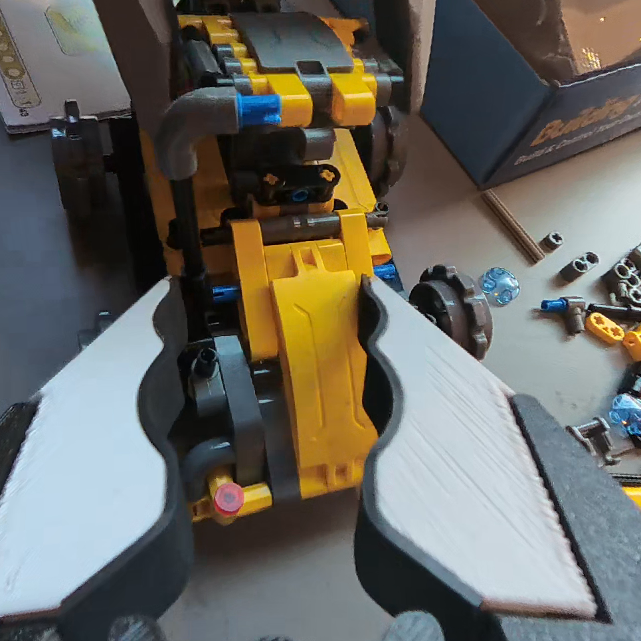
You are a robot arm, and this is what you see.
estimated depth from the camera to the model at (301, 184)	14 cm
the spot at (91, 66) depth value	23 cm
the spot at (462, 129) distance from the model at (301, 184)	14 cm
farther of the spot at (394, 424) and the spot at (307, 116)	The spot at (307, 116)
